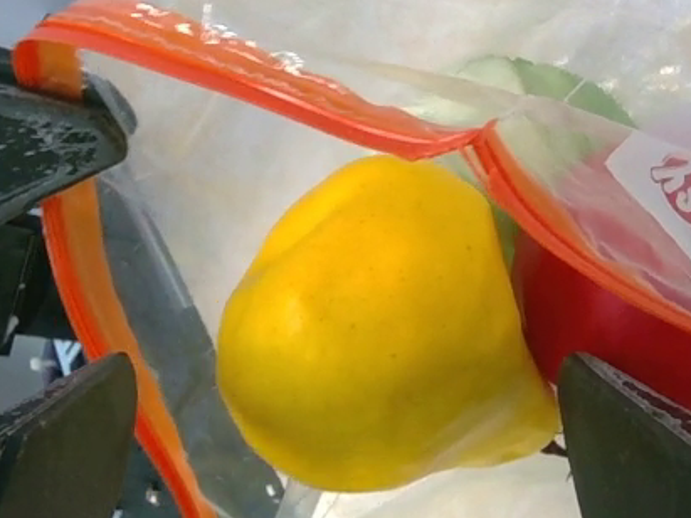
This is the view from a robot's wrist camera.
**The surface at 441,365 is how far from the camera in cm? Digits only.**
13.6

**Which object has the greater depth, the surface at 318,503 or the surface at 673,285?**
surface at 318,503

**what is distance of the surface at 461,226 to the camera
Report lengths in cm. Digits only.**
14.2

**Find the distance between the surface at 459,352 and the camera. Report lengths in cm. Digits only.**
13.7

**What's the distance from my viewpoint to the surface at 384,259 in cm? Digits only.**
13.5

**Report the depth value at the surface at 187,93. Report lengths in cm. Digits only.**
47.9

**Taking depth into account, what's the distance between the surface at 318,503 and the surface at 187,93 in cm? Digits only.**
27.8

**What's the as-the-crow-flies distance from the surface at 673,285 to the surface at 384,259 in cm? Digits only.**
5.3

